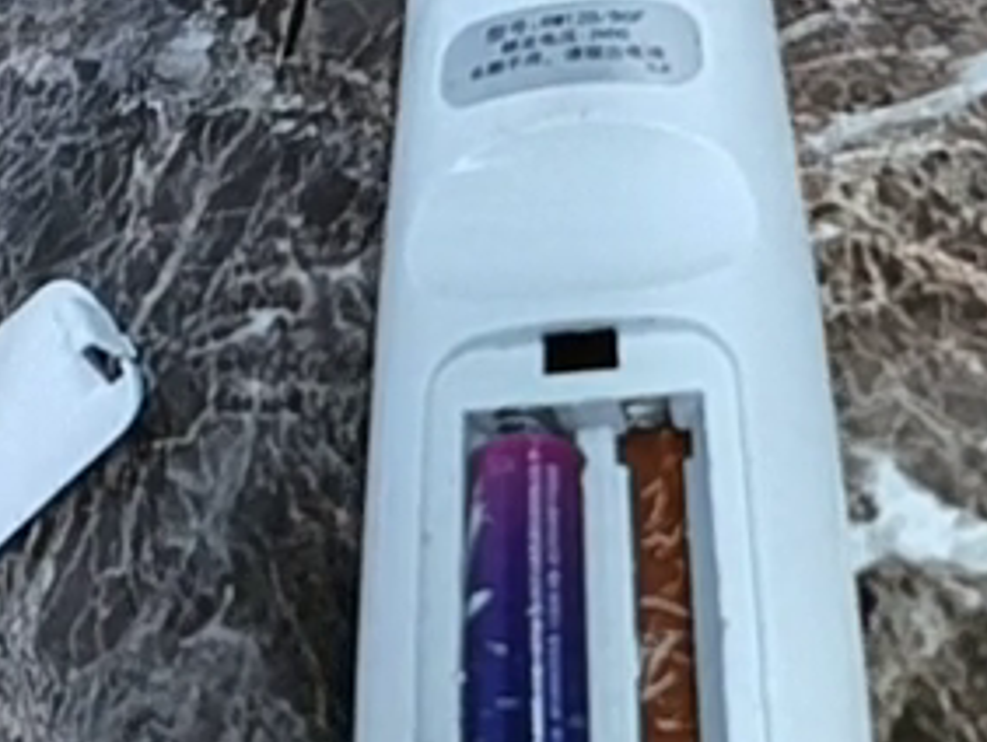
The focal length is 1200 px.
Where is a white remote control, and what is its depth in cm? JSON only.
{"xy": [572, 190], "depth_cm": 11.5}
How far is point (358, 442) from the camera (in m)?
0.13
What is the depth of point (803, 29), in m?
0.15
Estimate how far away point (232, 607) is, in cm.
12.7
